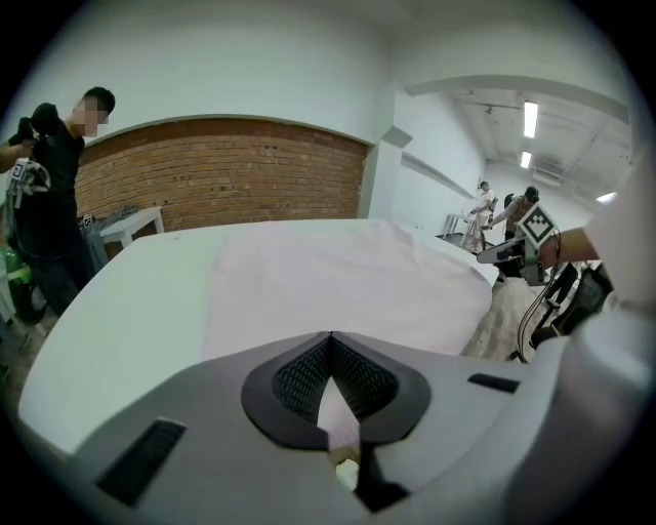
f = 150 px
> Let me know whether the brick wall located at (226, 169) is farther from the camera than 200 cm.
No.
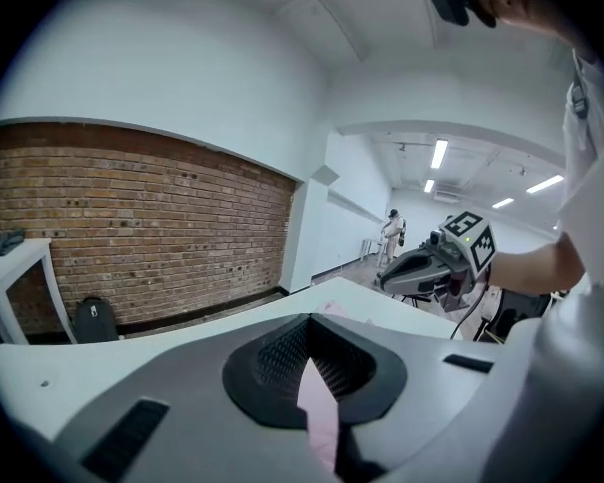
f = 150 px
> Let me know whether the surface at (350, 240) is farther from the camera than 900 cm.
No.
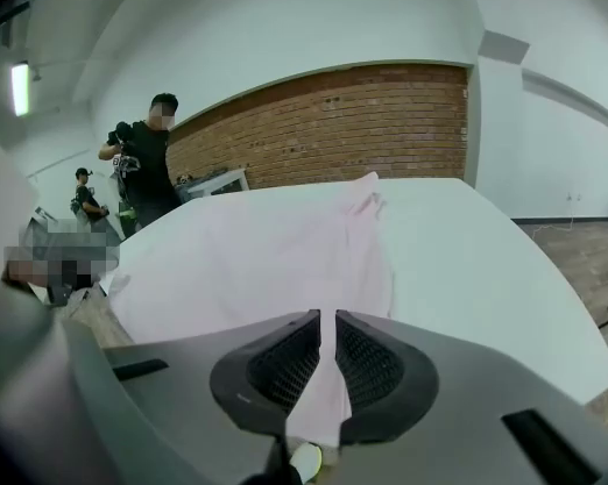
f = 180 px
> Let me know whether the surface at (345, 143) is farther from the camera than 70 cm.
Yes.
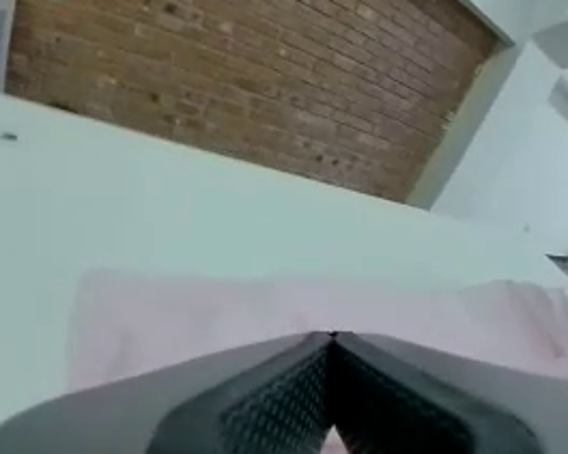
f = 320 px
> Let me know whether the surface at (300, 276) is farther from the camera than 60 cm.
No.
